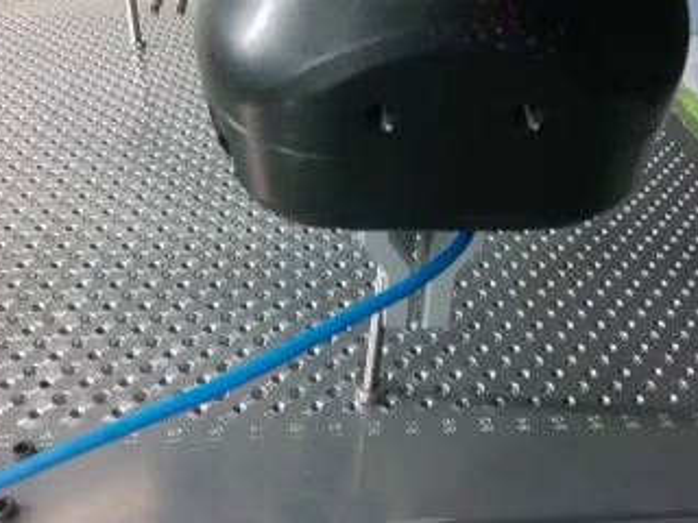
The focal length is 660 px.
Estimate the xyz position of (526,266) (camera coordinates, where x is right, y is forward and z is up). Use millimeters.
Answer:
(123, 455, -4)

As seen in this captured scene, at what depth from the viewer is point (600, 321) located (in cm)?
41.5

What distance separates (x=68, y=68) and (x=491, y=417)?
540 millimetres

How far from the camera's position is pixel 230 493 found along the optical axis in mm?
306

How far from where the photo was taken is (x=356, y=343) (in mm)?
388

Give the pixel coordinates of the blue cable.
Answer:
(227, 382)

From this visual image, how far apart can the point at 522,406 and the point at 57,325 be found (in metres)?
0.27

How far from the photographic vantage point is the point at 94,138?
558 millimetres

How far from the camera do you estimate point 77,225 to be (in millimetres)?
461

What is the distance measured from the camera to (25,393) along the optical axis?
0.35 m

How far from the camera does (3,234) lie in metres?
0.45

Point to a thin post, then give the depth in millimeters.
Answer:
(371, 356), 338 millimeters

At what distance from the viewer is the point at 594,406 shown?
35.9 centimetres

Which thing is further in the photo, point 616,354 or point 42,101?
point 42,101

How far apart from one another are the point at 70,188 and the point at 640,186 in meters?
0.45

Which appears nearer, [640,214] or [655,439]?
[655,439]

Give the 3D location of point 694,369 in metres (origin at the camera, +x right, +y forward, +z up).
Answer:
(0.205, 0.387, -0.064)

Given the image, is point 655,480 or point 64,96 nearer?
point 655,480

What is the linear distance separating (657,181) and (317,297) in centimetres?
32.6
